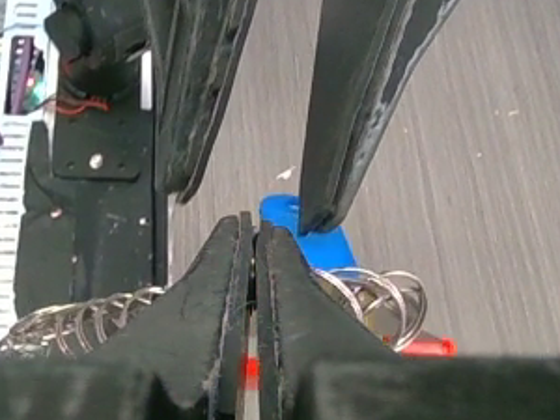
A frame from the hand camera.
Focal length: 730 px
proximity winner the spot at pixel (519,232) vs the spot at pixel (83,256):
spot at pixel (83,256)
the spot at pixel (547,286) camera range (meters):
0.64
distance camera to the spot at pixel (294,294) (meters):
0.10
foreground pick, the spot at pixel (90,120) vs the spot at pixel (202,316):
spot at pixel (202,316)
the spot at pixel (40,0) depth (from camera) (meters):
0.63
